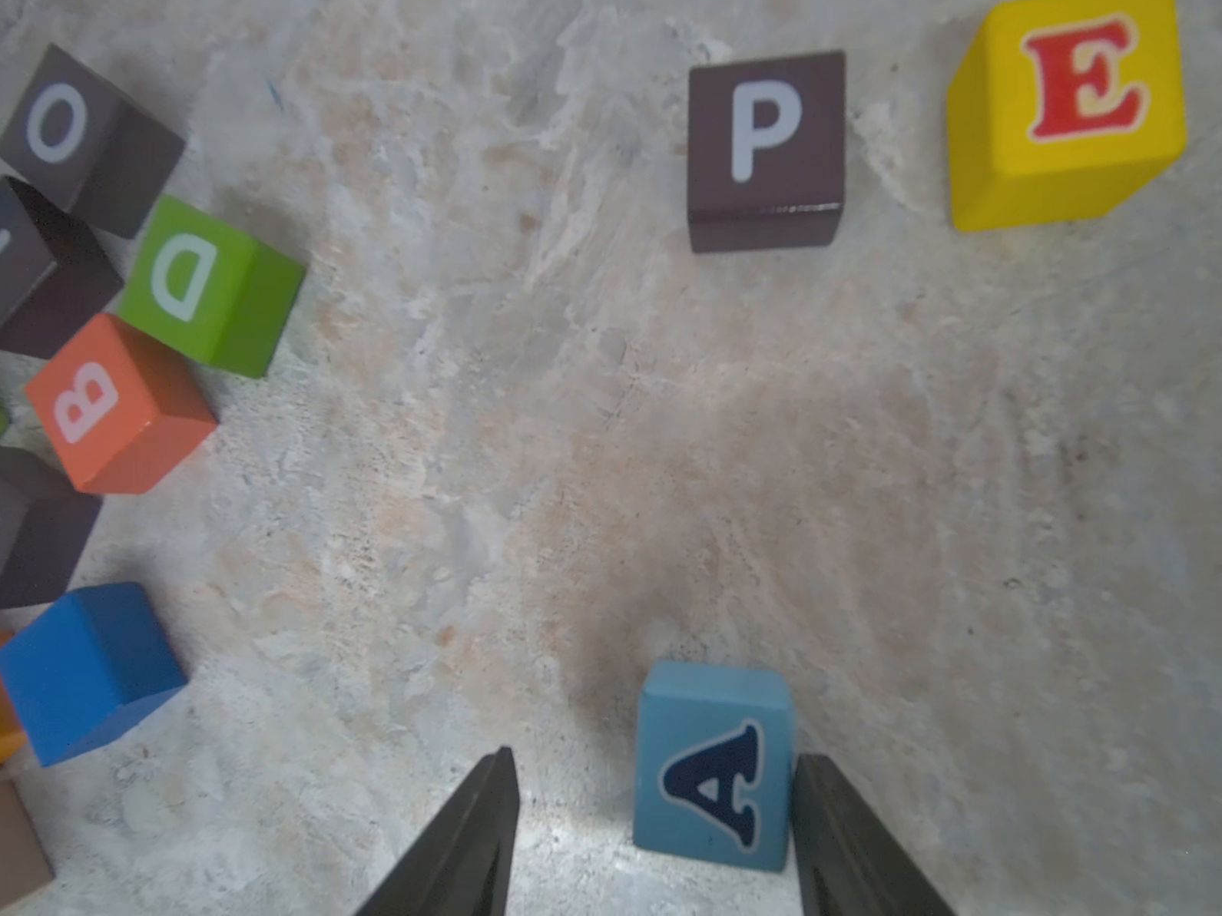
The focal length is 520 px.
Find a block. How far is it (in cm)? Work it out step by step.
Pixel: (764, 169)
Edge pixels: (688, 152), (844, 152)
Size in the image = 844 - 688 = 156 px
Physical size: about 3.0 cm
Depth = focal length * physical size / size in the image = 520 * 3.0 / 156 = 10.0 cm
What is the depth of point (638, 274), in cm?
12.1
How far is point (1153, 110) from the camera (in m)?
0.09
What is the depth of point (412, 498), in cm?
12.9
